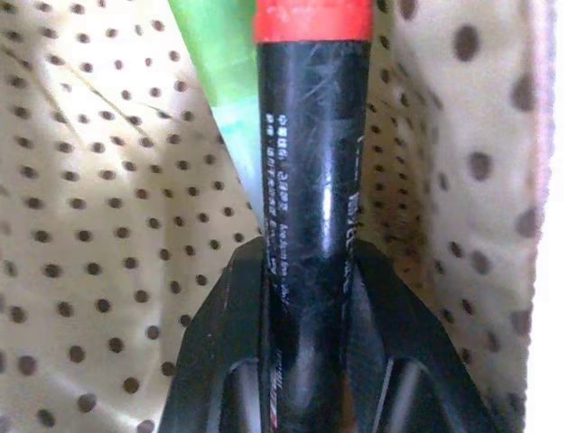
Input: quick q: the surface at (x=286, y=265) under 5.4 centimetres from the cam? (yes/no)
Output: no
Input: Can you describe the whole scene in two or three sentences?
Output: A black cylindrical object with a red end and small pale printing stands upright in the frame, with dark gripper fingers around its lower part. Behind it is a cream fabric covered in dark dots, with something green and pale blue partly hidden behind the cylinder. The right edge of the picture is bright white.
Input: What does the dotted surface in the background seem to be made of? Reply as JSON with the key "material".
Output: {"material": "fabric"}
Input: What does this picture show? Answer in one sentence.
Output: It shows a close view of a black, marker-like cylinder with a red end, between dark gripper fingers in front of a spotted cloth.
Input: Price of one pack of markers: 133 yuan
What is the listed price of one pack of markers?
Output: One pack of markers is listed at 133 yuan.
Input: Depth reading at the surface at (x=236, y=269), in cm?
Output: about 7.5 centimetres
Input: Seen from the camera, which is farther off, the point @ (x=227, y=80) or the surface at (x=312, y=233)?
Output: the point @ (x=227, y=80)
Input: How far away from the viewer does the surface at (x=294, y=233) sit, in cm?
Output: about 6.7 centimetres
